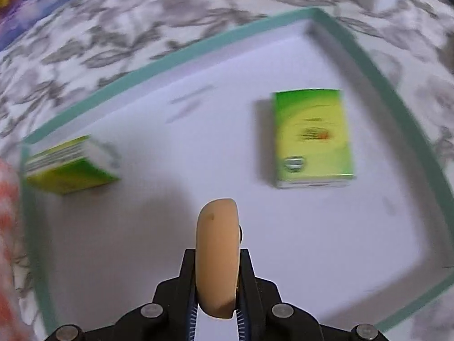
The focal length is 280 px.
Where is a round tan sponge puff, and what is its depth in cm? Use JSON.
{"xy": [217, 254], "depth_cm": 9.2}
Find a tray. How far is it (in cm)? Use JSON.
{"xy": [406, 118], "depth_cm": 15.4}
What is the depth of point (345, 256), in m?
0.16
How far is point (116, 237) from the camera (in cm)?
19.8
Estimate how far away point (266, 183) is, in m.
0.19
